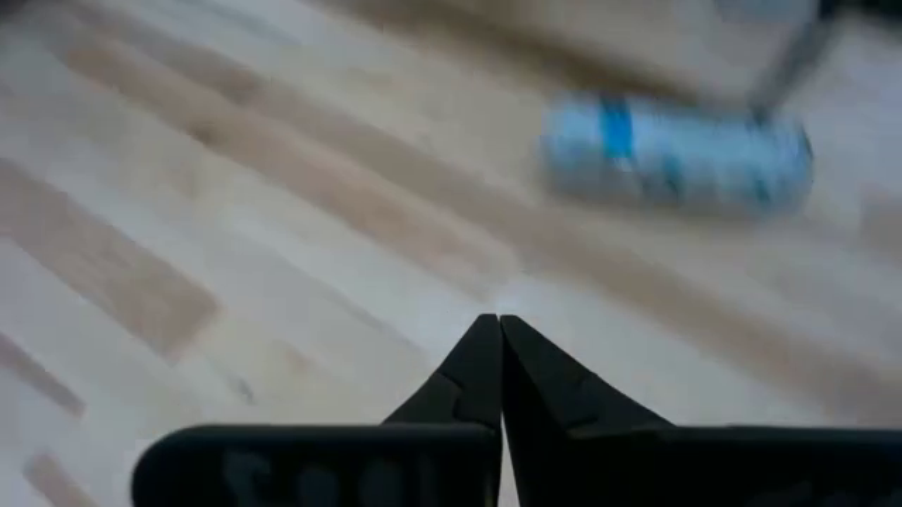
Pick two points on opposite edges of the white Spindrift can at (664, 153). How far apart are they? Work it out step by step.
Real size ≈ 16.8 cm
Opposite edges: (543, 139), (810, 170)
Apparent size = sqrt((810 - 543)^2 + (170 - 139)^2) = 269 px
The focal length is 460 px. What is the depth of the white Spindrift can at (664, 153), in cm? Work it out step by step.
Distance = focal length * real size / apparent size = 460 * 16.8 / 269 = 28.7 cm
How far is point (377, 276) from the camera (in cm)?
30.7
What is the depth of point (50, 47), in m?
0.405
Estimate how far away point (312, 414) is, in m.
0.270
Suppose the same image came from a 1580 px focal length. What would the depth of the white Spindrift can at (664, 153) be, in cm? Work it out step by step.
Distance = focal length * real size / apparent size = 1580 * 16.8 / 269 = 98.7 cm
